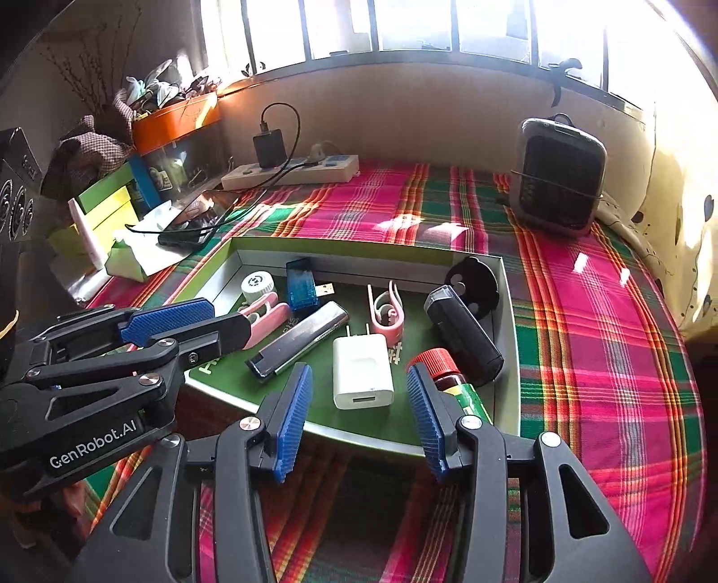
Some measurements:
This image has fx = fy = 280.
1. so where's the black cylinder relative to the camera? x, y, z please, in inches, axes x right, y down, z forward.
(2.4, 0.9, 6.0)
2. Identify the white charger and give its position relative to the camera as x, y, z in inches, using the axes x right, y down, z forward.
(0.1, 1.6, 5.7)
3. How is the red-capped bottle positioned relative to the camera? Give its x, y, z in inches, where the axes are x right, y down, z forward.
(1.7, 1.3, 5.4)
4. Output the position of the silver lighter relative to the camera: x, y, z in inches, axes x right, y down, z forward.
(-1.5, 1.1, 7.0)
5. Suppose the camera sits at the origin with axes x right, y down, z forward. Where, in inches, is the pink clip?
(-2.6, 0.4, 7.4)
